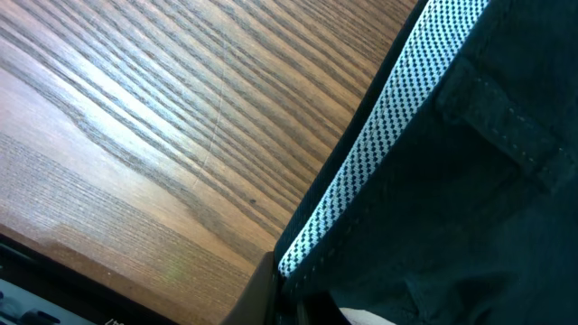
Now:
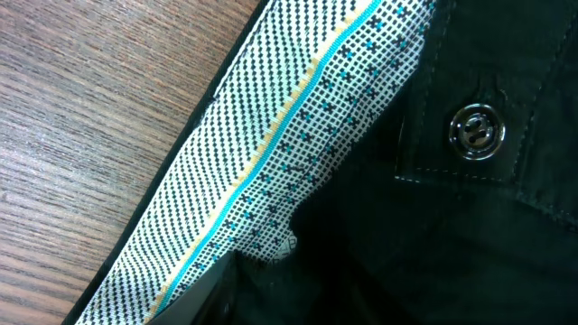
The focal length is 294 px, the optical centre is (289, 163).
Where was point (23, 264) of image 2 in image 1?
[306, 32]
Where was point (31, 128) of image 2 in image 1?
out of view
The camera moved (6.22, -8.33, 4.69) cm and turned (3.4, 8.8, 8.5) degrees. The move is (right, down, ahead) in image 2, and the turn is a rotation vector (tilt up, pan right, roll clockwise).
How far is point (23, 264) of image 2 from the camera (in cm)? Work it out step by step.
Same point in image 1: (306, 32)
Lens distortion: small
Without the rotation = (306, 32) rotated by (-3.4, -8.8, -8.5) degrees = (243, 54)
Shift in x = 243 - 23 = 220 px
Pixels from centre = 243 - 289 = -46 px
Depth = (focal length * move right - pixels from centre * move ahead) / shift = (294 * 6.22 - (-46) * 4.69) / 220 = (1828.68 - (-215.74)) / 220 = 2044.42 / 220 = 9.3 cm
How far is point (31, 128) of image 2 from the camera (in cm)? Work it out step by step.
Same point in image 1: out of view, so can't triangulate
Depth by eye: about 7.8 cm
